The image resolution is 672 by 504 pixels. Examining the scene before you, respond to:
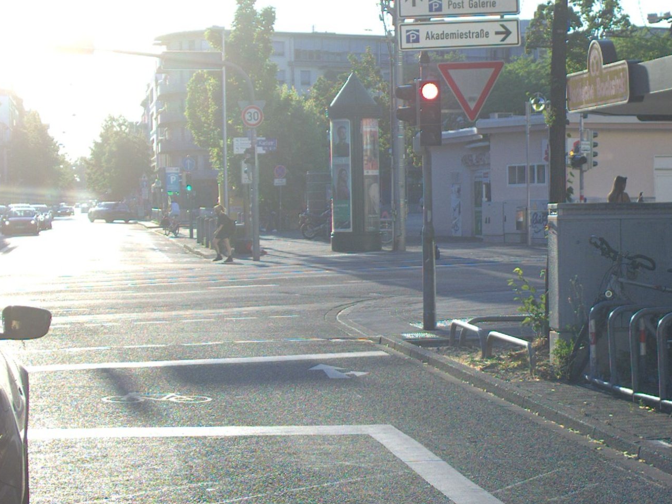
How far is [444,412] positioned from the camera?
13.8 meters

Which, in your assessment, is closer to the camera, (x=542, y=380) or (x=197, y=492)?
(x=197, y=492)

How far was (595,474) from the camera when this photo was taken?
10546 millimetres

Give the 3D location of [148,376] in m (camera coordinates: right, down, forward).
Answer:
(-1.73, 1.14, 16.62)

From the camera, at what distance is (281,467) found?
10.8 meters

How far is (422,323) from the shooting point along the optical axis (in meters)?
23.3

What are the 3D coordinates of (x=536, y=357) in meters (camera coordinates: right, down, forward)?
(1.88, 0.98, 16.81)

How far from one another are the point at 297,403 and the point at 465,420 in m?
1.71

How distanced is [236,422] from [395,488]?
3.16 meters

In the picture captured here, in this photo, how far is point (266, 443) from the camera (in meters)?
11.9

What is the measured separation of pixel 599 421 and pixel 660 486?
8.38 ft

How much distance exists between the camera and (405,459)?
1114cm

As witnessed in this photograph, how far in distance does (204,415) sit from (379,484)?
3.71m

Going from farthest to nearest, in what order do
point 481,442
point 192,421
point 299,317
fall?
point 299,317
point 192,421
point 481,442

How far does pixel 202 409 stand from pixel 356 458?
295 centimetres

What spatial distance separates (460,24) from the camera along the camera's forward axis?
72.1 ft

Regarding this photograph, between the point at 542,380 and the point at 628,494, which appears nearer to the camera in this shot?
the point at 628,494

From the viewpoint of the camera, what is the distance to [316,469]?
10.9 meters

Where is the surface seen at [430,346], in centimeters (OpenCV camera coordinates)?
(102, 102, 1945)

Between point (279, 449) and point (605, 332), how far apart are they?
3.60m

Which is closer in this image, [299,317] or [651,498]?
[651,498]

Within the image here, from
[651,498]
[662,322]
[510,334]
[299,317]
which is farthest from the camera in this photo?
[299,317]

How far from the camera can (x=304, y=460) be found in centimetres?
1124
